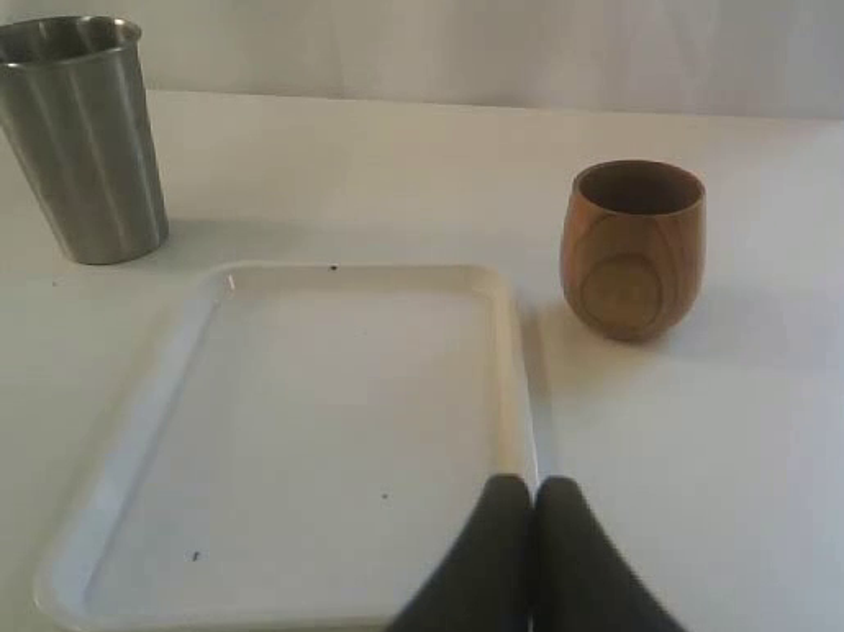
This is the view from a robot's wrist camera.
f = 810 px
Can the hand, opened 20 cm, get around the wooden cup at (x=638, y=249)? yes
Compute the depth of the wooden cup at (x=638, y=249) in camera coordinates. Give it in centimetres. 41.2
